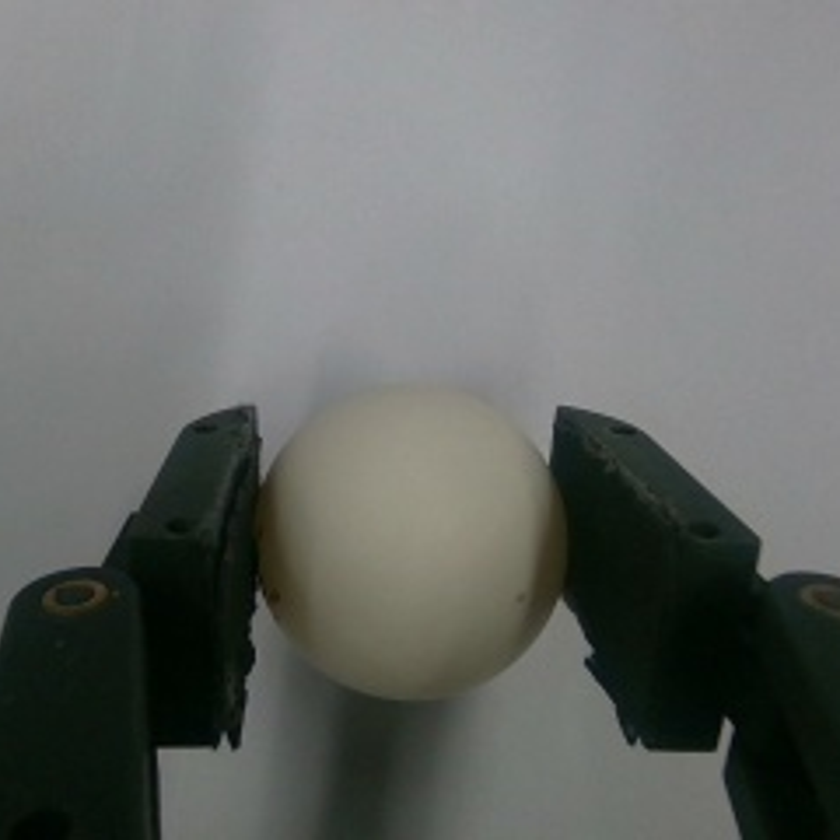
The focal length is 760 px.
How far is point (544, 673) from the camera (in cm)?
13.2
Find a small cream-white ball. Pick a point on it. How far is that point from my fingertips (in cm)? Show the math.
Where the fingertips would meet: at (404, 470), depth ≈ 11.4 cm
Small cream-white ball: at (411, 540), depth ≈ 7.5 cm
Forward = object depth - fingertip depth = 7.5 - 11.4 = -3.9 cm
Right of the fingertips ≈ -0.3 cm
Down from the fingertips ≈ 0.4 cm
Distance = √(forward² + right² + down²) = √((-3.9)² + (-0.3)² + 0.4²) = 3.9 cm
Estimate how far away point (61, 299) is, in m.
0.140
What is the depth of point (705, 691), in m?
0.071
